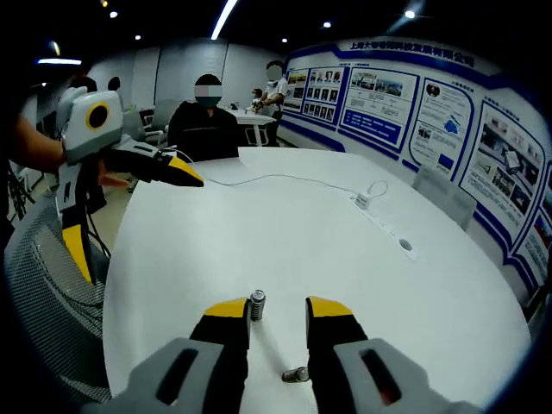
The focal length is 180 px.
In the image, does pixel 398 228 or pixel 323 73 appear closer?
pixel 398 228

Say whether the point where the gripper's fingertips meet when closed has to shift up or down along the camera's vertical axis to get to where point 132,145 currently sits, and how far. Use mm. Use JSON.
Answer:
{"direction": "up", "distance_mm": 144}

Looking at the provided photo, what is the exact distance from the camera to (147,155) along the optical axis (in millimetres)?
154

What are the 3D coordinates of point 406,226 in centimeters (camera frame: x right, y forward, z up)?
(37.3, 43.6, -3.8)

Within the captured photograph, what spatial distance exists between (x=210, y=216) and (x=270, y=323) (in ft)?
0.763

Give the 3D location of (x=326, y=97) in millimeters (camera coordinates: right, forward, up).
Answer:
(838, 2670, 2070)

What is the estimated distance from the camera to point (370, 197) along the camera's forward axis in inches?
17.67

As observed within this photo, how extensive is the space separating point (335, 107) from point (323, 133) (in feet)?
1.834

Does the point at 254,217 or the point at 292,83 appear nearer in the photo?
the point at 254,217

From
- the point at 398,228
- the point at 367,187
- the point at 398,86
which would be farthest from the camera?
the point at 398,86

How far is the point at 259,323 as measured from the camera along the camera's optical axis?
7.42 inches

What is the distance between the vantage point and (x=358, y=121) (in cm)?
223.7

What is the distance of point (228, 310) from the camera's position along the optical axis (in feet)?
0.294

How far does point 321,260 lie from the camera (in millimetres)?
292

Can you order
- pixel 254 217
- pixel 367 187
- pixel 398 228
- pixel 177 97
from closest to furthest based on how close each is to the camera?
pixel 254 217 < pixel 398 228 < pixel 367 187 < pixel 177 97

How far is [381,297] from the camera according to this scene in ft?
0.782

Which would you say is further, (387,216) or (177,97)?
(177,97)

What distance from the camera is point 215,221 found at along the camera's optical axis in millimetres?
330

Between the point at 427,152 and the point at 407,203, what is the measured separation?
1.561 meters

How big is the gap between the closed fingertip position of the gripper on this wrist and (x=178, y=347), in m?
0.088

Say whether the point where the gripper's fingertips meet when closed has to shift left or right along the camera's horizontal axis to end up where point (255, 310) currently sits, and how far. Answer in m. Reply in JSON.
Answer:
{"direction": "left", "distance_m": 0.030}

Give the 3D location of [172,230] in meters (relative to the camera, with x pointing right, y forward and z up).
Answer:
(-0.191, 0.287, -0.031)

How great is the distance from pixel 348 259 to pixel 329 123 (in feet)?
10.071

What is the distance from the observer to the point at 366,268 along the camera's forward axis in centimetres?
28.9

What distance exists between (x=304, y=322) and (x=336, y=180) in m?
0.506

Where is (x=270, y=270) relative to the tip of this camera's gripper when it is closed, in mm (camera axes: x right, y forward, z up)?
(-17, 135, -23)

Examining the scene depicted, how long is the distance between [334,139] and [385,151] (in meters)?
1.026
